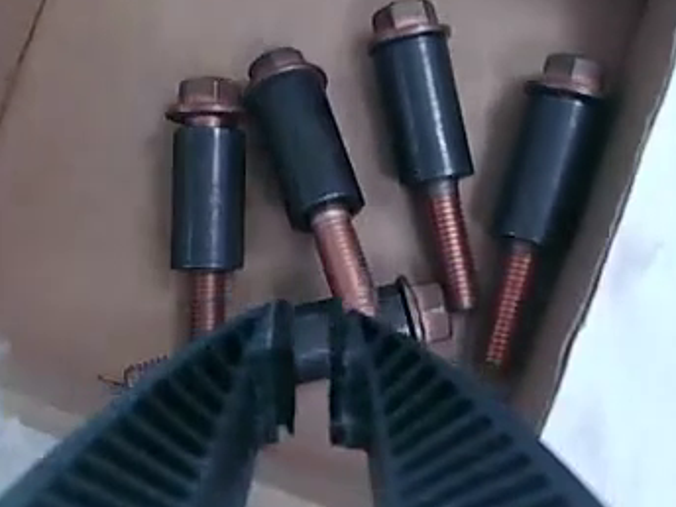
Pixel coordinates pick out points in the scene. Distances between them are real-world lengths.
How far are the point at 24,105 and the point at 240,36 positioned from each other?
5.9 cm

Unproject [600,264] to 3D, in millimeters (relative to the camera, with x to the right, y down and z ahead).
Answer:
(51, 2, 174)

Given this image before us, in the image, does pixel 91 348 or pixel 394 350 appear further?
pixel 91 348

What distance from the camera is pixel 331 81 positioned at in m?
0.223

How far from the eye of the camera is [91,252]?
0.225 m

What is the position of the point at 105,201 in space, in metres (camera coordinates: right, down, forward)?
(-0.059, -0.013, 0.226)

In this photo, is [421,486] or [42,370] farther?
[42,370]

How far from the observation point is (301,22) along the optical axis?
0.737ft

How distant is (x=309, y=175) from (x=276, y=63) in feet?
0.092

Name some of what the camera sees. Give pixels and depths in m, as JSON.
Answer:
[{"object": "black sleeve", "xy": [421, 118], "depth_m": 0.202}, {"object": "box", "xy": [89, 28], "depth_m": 0.231}]

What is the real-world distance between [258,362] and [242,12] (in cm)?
13.2

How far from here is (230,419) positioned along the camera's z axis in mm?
110

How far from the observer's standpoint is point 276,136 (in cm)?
20.6

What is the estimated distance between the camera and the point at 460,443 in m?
0.102

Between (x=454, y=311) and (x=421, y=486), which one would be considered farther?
(x=454, y=311)

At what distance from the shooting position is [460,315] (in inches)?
8.32

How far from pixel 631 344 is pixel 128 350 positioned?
0.122 meters

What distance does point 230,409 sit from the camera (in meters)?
0.110
